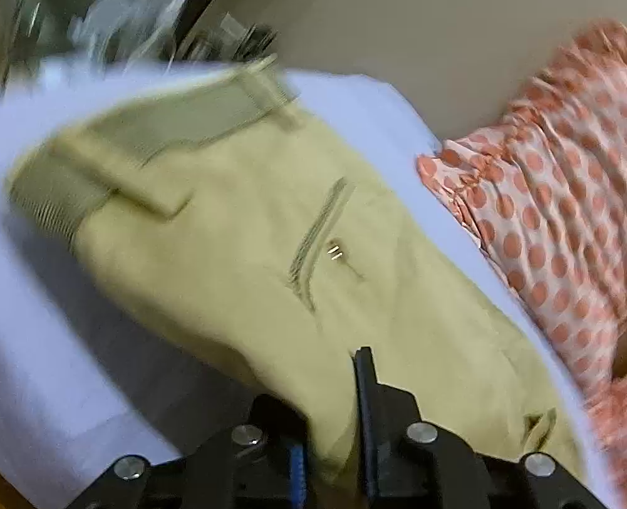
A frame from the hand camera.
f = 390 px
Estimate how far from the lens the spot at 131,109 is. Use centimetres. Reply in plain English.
About 13.2cm from the camera.
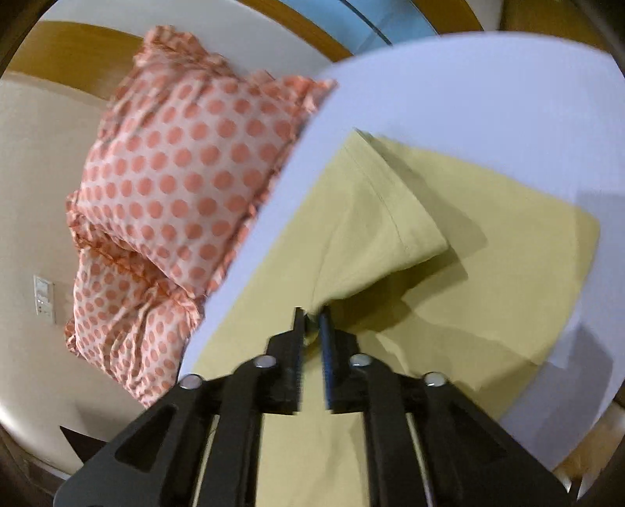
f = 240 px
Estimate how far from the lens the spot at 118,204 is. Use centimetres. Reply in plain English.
About 24.1cm from the camera.
